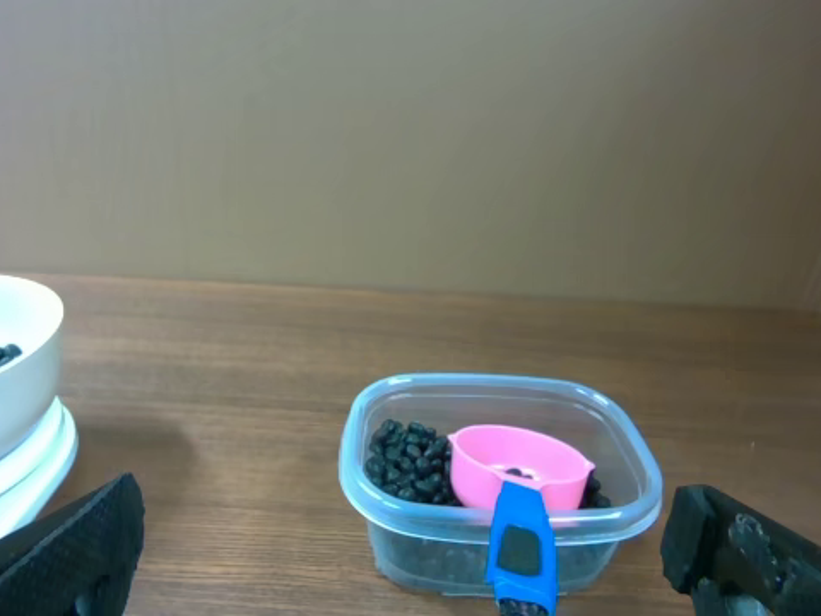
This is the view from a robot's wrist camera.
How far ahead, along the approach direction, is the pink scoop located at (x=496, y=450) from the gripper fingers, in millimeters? 193 millimeters
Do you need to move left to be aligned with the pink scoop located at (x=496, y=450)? No
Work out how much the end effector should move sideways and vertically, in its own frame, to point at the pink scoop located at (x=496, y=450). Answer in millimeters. Right by 48 millimeters, down by 143 millimeters
